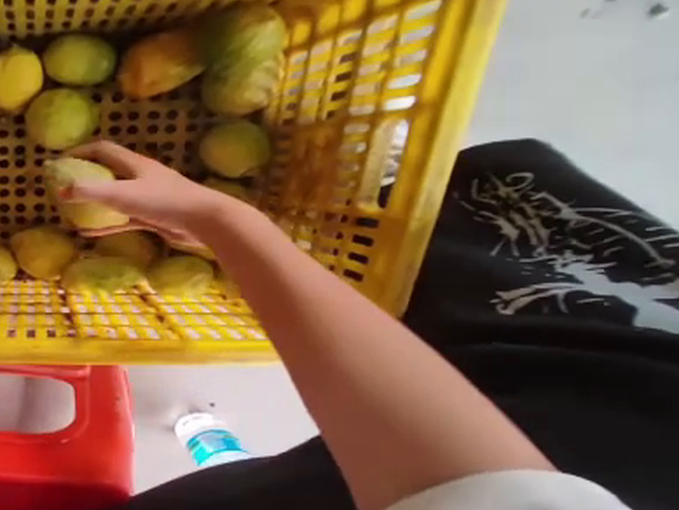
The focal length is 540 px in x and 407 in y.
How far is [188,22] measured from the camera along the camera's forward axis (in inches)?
19.59

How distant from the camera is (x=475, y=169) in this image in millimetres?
543

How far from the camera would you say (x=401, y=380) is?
25.5cm

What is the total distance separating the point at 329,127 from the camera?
1.695ft

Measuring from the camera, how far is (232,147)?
1.852ft

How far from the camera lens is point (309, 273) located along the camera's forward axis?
318 mm

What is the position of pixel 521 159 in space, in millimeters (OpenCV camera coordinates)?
(104, -82, 533)

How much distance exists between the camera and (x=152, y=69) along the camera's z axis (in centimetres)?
50.9

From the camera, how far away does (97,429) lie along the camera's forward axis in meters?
0.438

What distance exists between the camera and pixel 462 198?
0.528 metres
